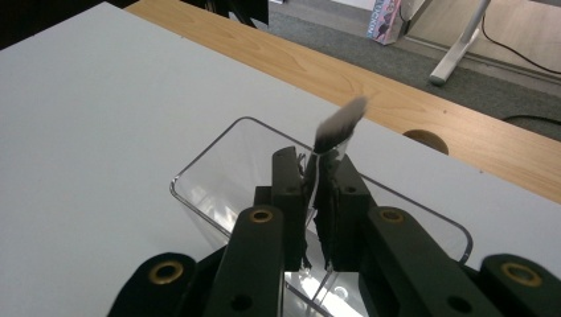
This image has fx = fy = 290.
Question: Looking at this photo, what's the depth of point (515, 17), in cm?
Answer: I'd say 157.8 centimetres.

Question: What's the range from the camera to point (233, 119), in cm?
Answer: It's 30.7 centimetres away.

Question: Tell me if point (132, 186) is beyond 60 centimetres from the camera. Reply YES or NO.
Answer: NO

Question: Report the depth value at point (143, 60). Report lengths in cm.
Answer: Close to 37.8 centimetres.

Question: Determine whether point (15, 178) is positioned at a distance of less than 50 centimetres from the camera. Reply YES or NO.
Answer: YES

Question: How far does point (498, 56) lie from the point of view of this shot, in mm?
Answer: It's roughly 1393 millimetres from the lens.

